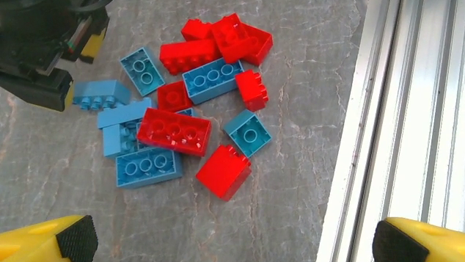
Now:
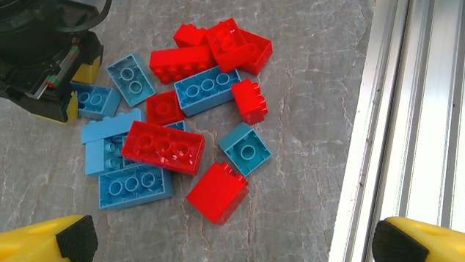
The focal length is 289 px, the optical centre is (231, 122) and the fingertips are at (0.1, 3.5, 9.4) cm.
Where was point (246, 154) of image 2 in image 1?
[248, 137]
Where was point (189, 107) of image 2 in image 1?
[196, 96]
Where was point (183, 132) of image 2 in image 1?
[192, 118]
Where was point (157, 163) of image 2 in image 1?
[168, 146]
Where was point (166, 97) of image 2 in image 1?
[175, 86]
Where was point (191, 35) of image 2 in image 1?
[197, 29]
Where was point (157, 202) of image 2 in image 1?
[168, 181]
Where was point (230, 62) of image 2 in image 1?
[234, 54]
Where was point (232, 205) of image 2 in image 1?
[236, 183]
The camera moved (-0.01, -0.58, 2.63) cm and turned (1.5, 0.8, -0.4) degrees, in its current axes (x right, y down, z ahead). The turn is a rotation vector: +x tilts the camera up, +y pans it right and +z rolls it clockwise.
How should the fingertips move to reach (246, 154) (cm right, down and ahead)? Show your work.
Match in image 1: (248, 137)
Lens distortion: small
Without the rotation = (248, 137) rotated by (-1.5, -0.8, 0.4) degrees = (244, 145)
Disparity in y = 145 - 154 = -9 px, too small to triangulate
Depth by eye: about 25.4 cm
Right of the camera = (x - centre x) * depth / focal length = (246 - 231) * 25.4 / 289 = 1.3 cm
Down from the camera = (y - centre y) * depth / focal length = (154 - 122) * 25.4 / 289 = 2.8 cm
From the fingertips = (right, down, depth) - fingertips = (1.3, 2.8, 25.4) - (0.1, 3.5, 9.4) = (1.2, -0.7, 16.0) cm
Would closing now pinch that exact spot? no
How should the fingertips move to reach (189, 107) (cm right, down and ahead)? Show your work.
Match in image 1: (196, 96)
Lens distortion: small
Without the rotation = (196, 96) rotated by (-1.5, -0.8, 0.4) degrees = (192, 103)
Disparity in y = 103 - 107 = -4 px, too small to triangulate
Depth by eye: about 27.8 cm
Right of the camera = (x - centre x) * depth / focal length = (189 - 231) * 27.8 / 289 = -4.0 cm
Down from the camera = (y - centre y) * depth / focal length = (107 - 122) * 27.8 / 289 = -1.4 cm
From the fingertips = (right, down, depth) - fingertips = (-4.0, -1.4, 27.8) - (0.1, 3.5, 9.4) = (-4.1, -4.9, 18.4) cm
Would closing now pinch that exact spot? no
